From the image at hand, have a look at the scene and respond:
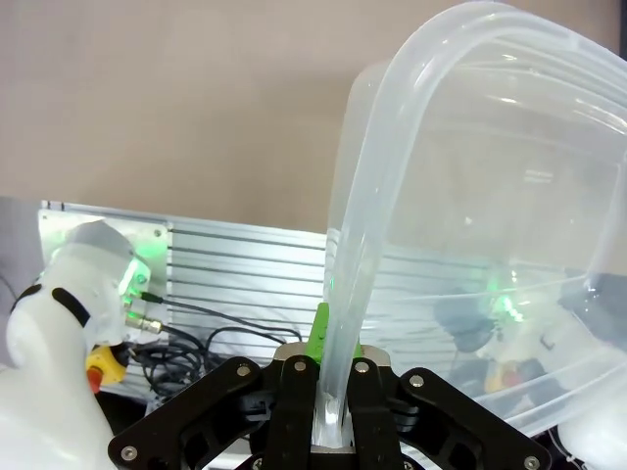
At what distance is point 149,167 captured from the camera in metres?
0.342

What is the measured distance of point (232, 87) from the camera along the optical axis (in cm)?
32.1

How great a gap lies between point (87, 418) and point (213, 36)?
0.393 meters

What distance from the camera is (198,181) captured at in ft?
1.170

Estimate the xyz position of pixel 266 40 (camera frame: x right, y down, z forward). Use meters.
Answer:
(-0.045, -0.194, 0.306)

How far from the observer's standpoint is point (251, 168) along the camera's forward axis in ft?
1.178

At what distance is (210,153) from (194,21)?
138 millimetres

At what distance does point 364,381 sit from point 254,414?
3.6cm

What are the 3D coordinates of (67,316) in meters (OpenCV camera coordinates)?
(-0.281, 0.087, 0.330)

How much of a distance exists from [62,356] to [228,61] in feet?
1.136

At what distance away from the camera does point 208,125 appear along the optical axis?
13.15 inches

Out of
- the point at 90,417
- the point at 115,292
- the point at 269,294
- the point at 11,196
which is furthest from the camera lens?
the point at 269,294

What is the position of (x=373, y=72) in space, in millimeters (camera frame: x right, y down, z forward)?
(59, -164, 320)

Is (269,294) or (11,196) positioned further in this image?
(269,294)

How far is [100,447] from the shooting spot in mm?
254

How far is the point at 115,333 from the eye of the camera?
0.479 m

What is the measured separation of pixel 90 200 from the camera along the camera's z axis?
0.345 metres

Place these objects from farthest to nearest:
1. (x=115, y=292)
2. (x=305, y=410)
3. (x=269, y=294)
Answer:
(x=269, y=294), (x=115, y=292), (x=305, y=410)

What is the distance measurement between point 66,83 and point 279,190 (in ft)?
0.883

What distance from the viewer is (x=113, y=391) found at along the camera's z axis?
63.0 cm

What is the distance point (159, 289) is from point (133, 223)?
11.9 centimetres

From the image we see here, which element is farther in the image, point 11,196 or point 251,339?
point 251,339

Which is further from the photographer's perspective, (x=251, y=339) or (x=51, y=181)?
(x=251, y=339)
